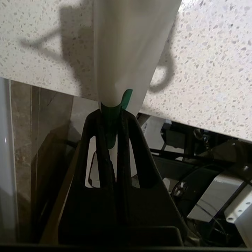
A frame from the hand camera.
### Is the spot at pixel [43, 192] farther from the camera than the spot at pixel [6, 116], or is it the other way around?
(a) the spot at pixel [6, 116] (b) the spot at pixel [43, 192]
(b)

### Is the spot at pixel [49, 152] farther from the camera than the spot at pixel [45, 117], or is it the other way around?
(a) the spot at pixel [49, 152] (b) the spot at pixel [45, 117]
(a)

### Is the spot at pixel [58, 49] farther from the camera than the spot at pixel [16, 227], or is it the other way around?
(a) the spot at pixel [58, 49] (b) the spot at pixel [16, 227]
(b)

